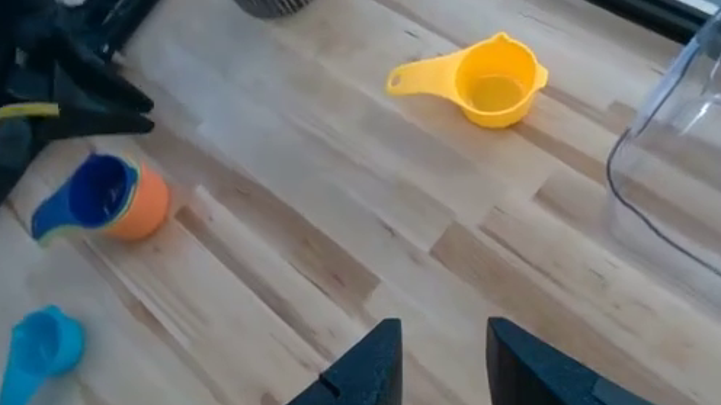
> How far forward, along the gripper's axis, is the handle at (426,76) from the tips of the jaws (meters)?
0.349
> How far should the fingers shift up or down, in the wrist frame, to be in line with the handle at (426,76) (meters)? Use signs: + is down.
-0.059
